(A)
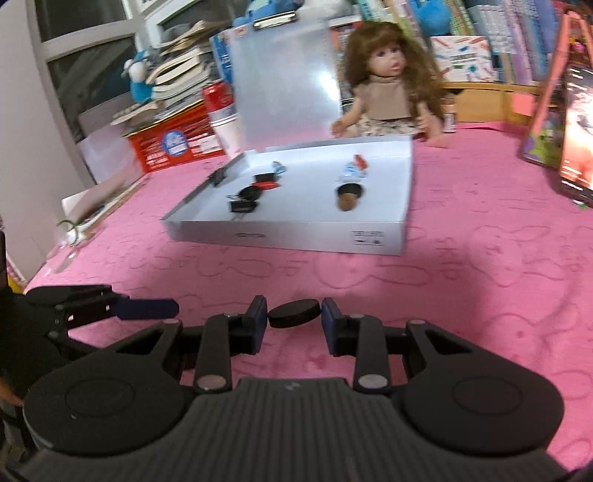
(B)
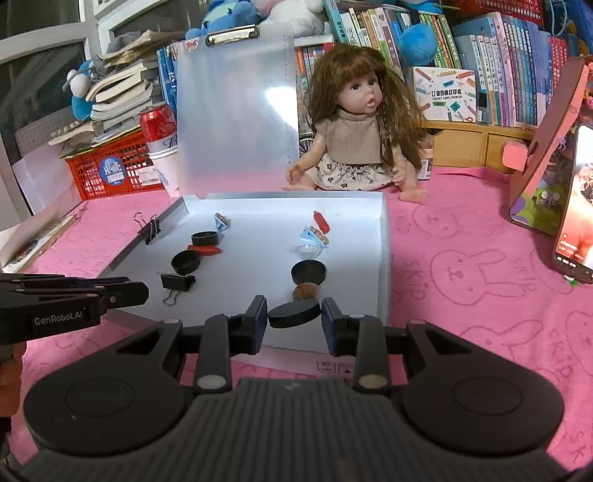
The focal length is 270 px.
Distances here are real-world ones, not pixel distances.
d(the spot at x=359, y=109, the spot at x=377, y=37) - 21 centimetres.
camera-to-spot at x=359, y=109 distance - 35 centimetres.
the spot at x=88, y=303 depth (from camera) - 12 centimetres.
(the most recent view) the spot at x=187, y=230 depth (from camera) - 37 centimetres.
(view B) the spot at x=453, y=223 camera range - 31 centimetres.
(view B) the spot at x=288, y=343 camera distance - 21 centimetres.
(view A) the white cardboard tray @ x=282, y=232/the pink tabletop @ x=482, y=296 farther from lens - The white cardboard tray.
